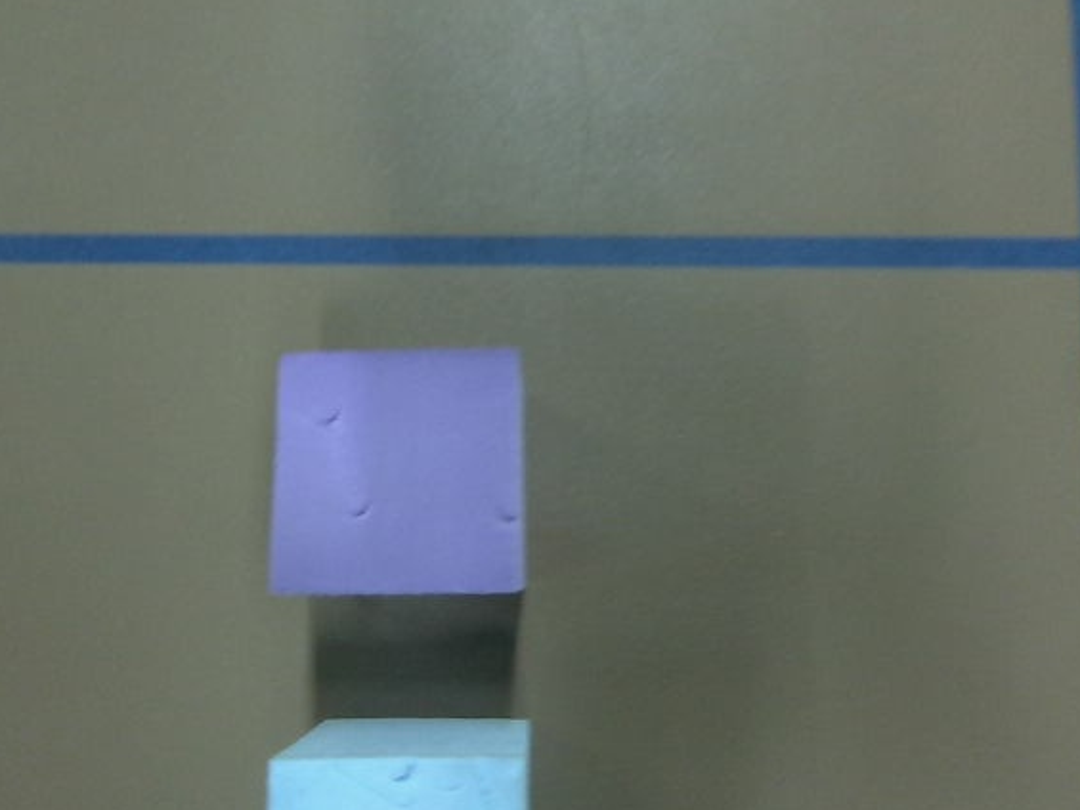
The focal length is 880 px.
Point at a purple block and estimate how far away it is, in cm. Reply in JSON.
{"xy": [396, 499], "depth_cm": 21.4}
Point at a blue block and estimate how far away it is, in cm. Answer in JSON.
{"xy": [375, 799], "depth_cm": 20.7}
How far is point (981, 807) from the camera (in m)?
0.250
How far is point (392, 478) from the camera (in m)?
0.215
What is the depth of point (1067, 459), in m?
0.262
